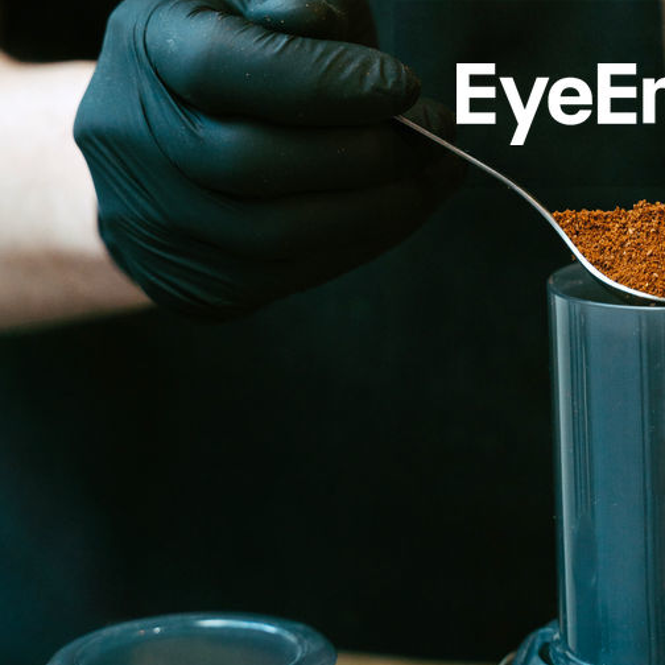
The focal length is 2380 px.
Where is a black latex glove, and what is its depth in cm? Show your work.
Location: (253, 140)
Endpoints: (85, 149), (450, 126)
Span in the image = √((450 − 85)² + (149 − 126)²) = 366 px
Actual span ≈ 10.0 cm
Distance = focal length × actual span / span in the image = 2380 × 10.0 / 366 = 65.0 cm
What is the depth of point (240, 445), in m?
0.882
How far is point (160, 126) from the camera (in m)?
0.645
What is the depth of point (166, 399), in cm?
88.6
